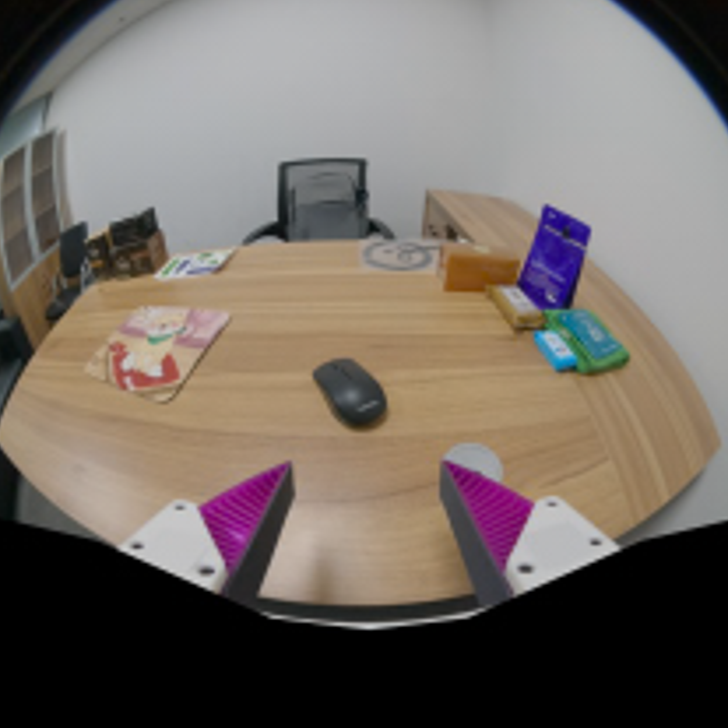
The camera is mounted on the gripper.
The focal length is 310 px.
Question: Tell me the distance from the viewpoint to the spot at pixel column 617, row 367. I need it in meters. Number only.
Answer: 0.411

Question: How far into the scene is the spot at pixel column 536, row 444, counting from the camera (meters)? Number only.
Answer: 0.318

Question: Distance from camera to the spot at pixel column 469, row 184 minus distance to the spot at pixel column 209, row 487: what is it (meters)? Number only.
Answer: 1.261

